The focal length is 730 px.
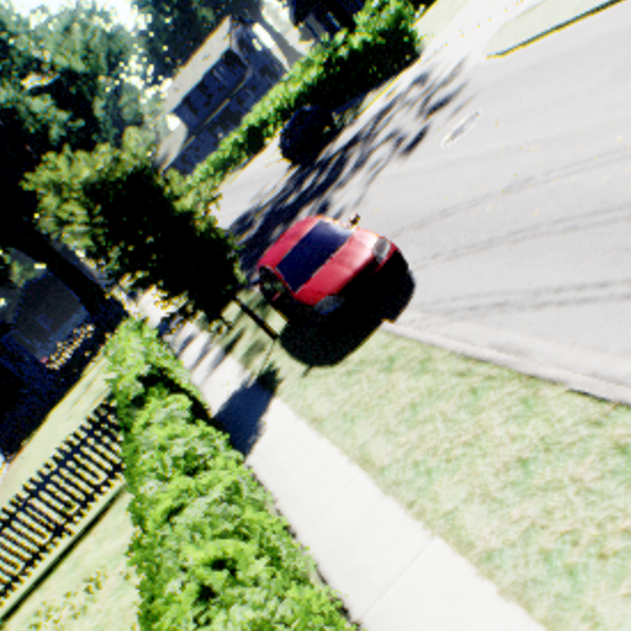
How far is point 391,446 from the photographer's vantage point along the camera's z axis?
28.7 feet

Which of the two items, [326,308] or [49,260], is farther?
[49,260]

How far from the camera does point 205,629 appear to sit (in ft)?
16.6

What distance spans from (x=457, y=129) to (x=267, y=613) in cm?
1582

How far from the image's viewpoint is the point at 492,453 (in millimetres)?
7031

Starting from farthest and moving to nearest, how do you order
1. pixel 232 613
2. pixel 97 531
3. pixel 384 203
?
pixel 384 203 → pixel 97 531 → pixel 232 613

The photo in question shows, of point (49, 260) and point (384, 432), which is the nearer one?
point (384, 432)

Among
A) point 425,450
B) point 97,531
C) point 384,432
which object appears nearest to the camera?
point 425,450

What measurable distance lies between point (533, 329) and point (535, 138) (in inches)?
246

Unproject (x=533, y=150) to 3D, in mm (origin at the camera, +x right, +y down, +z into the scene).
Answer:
(3871, -2781, 13312)

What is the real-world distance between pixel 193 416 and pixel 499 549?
25.8 feet

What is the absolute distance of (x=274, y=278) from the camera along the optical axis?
14.5 meters

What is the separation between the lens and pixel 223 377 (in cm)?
1771

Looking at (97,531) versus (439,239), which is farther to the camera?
(97,531)

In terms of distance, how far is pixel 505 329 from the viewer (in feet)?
29.8

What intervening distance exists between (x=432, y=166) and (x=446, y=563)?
13.0m

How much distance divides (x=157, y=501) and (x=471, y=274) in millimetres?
5787

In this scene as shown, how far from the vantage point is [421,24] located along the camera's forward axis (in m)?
42.9

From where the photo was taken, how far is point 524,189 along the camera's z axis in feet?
40.1

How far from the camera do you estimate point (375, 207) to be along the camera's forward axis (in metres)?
19.3

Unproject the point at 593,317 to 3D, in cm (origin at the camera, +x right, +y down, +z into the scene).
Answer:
(300, 5, 776)

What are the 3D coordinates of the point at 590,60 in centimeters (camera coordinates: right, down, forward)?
(531, -470, 1469)

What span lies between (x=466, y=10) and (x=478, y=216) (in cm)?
2313
